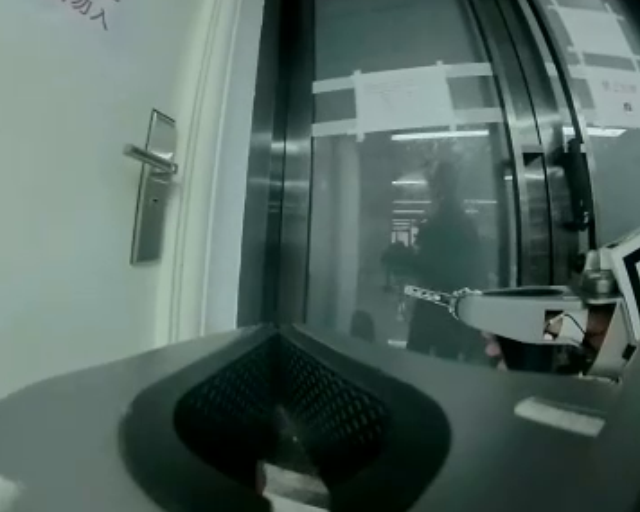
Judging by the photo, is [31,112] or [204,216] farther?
[204,216]

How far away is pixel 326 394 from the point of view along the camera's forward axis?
0.09 m

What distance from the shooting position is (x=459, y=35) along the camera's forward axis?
753 millimetres

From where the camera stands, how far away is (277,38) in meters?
0.79

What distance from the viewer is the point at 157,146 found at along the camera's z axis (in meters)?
0.48

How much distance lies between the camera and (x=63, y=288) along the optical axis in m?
0.33

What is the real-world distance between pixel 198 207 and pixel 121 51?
0.38 m

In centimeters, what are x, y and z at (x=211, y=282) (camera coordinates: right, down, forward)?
(-27.9, 7.8, 67.9)

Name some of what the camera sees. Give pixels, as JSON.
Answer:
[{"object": "key", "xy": [428, 295]}]

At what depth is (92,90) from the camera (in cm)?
30.7

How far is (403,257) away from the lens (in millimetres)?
845

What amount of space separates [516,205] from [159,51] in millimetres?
1050

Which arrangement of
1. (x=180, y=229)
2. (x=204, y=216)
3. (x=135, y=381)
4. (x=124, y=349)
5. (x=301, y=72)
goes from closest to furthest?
1. (x=135, y=381)
2. (x=124, y=349)
3. (x=180, y=229)
4. (x=204, y=216)
5. (x=301, y=72)

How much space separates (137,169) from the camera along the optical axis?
442 millimetres

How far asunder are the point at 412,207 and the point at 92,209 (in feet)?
2.71

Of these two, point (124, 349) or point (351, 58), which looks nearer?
point (124, 349)

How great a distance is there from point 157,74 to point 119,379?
0.63 m

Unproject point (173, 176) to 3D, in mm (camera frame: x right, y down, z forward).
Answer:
(-326, -168, 529)
